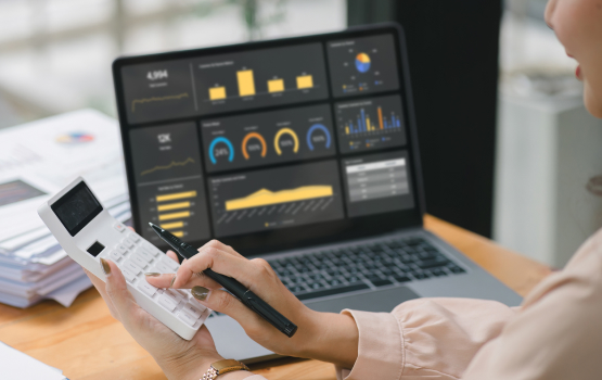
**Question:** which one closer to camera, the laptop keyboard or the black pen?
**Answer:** the black pen

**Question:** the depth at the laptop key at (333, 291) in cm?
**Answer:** 74.2cm

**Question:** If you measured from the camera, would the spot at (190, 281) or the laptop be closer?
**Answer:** the spot at (190, 281)

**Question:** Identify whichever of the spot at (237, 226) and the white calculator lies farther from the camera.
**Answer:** the spot at (237, 226)

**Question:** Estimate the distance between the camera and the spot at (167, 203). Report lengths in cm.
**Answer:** 78.8cm

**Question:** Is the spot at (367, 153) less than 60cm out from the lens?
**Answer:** no

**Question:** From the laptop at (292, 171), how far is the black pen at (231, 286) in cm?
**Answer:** 21.8cm

